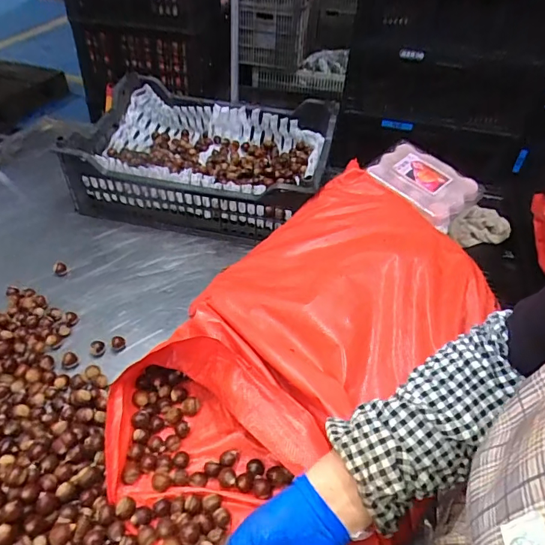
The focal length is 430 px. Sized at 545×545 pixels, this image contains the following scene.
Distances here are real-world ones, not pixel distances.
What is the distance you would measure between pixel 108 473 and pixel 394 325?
40.6 cm

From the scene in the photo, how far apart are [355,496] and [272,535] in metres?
0.076

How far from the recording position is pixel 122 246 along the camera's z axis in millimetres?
838

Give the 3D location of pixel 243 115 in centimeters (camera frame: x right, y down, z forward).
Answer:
(-6.3, -34.2, 94.4)

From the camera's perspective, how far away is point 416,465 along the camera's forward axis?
0.373 meters

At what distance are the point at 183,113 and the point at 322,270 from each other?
55.2cm

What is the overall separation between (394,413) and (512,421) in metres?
0.114

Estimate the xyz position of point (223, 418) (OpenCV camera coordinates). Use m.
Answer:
(-0.068, 0.203, 0.604)

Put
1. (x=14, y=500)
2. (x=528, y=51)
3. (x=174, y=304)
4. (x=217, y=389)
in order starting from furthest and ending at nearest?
(x=528, y=51) → (x=174, y=304) → (x=217, y=389) → (x=14, y=500)

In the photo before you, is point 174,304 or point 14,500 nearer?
point 14,500

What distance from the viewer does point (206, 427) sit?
599mm

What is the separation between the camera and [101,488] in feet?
1.698

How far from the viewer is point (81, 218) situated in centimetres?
87.6

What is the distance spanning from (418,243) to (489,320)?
247mm

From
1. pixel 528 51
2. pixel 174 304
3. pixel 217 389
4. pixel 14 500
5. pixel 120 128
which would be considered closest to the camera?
pixel 14 500

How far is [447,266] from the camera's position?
0.615 meters

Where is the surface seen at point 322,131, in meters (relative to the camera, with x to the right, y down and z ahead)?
(0.111, -0.312, 0.957)

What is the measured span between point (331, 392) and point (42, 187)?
0.777 meters

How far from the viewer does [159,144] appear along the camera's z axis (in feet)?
3.132

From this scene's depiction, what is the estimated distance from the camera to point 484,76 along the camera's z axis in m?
1.204

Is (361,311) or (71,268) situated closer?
(361,311)

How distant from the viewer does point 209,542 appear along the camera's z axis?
0.476m

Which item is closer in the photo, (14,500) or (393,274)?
(14,500)
